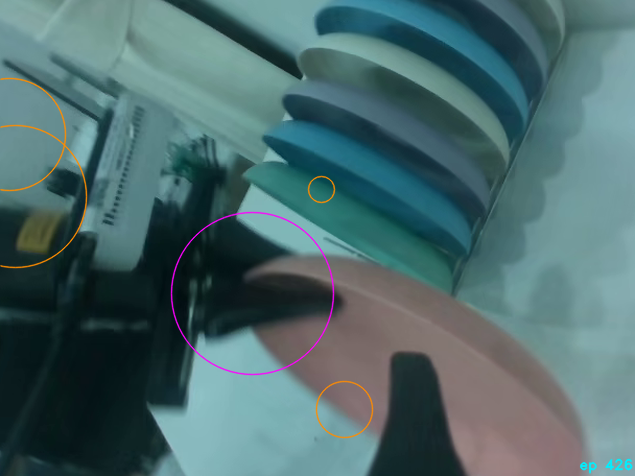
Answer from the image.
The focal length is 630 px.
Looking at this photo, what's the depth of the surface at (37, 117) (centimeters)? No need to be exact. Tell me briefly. That's 168 centimeters.
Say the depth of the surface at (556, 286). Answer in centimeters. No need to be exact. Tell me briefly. 48 centimeters, roughly.
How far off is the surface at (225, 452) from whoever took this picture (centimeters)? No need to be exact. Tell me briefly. Close to 74 centimeters.
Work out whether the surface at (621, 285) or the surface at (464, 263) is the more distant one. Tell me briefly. Looks like the surface at (464, 263).
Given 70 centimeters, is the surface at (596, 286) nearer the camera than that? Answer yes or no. Yes
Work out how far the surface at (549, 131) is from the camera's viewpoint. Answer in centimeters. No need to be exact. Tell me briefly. Approximately 53 centimeters.
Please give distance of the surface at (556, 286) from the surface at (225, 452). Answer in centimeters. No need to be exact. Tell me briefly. roughly 44 centimeters
